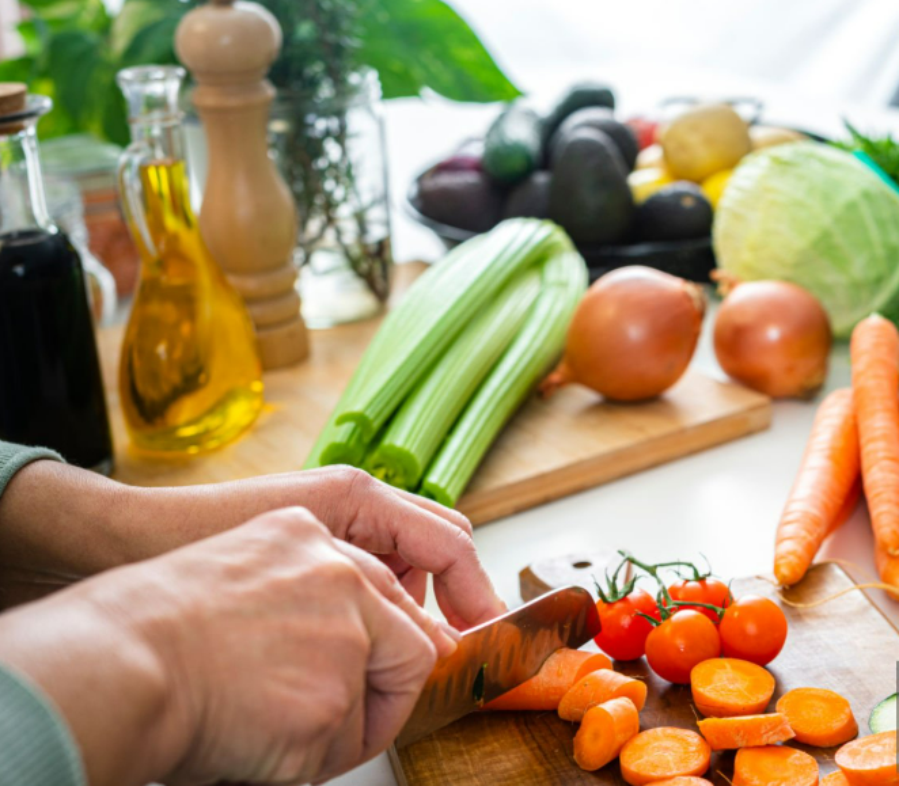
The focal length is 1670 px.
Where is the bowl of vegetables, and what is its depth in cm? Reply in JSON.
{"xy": [599, 178], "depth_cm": 110.4}
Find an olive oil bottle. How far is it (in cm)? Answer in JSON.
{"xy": [178, 295], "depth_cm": 94.8}
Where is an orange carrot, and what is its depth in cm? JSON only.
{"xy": [819, 488], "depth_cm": 87.9}
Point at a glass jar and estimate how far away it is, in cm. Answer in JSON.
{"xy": [337, 197], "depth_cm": 111.6}
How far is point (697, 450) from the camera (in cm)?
97.4
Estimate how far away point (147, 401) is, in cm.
94.6
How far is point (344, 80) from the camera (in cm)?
110.1
